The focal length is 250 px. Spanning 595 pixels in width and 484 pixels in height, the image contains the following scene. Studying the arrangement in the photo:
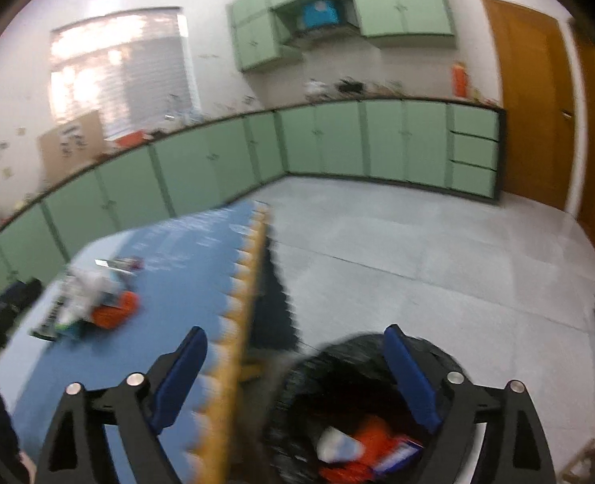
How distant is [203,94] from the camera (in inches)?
84.88

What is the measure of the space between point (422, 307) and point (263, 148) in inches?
81.47

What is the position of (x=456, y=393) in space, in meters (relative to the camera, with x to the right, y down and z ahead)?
(0.051, 0.047, 0.055)

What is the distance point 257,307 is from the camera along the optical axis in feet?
2.239

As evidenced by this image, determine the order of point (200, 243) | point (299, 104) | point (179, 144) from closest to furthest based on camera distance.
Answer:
1. point (200, 243)
2. point (179, 144)
3. point (299, 104)

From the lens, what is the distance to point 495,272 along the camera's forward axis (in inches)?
35.37

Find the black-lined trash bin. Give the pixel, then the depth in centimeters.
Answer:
[306, 372], 37.9 centimeters

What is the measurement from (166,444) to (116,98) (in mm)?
2467

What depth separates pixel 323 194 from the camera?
200.5 cm

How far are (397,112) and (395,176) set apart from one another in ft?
1.831

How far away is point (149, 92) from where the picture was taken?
1689 mm

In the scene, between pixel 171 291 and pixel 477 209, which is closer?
pixel 171 291

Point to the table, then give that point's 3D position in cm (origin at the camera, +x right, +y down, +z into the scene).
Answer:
(142, 347), at (-17.0, 11.2, 21.1)

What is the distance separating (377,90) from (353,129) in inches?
17.12

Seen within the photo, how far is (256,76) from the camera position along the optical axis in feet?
8.603

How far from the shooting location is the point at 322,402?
0.389 metres

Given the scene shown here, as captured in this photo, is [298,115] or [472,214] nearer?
[472,214]

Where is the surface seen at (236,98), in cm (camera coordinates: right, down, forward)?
(-70.2, -170.0, 248.7)

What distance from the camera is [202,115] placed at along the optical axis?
221.5 centimetres

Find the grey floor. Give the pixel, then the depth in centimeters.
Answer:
(414, 267), 104.5 centimeters
